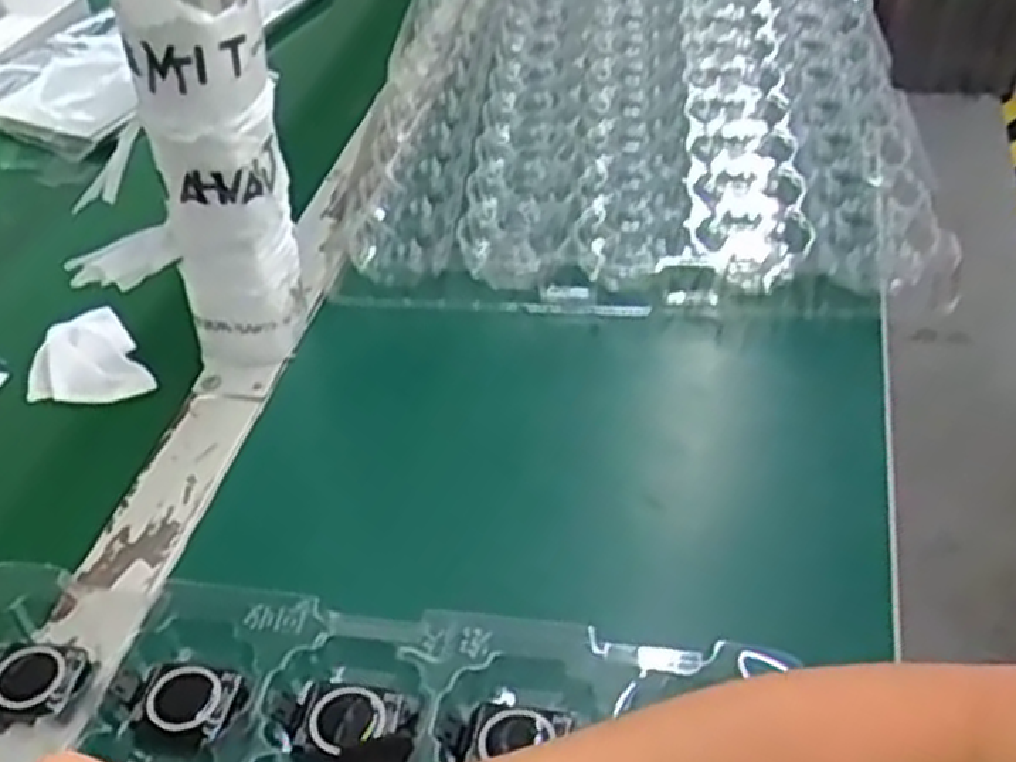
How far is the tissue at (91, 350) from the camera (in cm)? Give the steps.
Edges: (27, 381), (156, 381)
Actual size ≈ 7.0 cm
Apparent size = 156 - 27 = 129 px
Focal length ≈ 1120 px
Depth = focal length · actual size / apparent size = 1120 · 7.0 / 129 = 60.8 cm
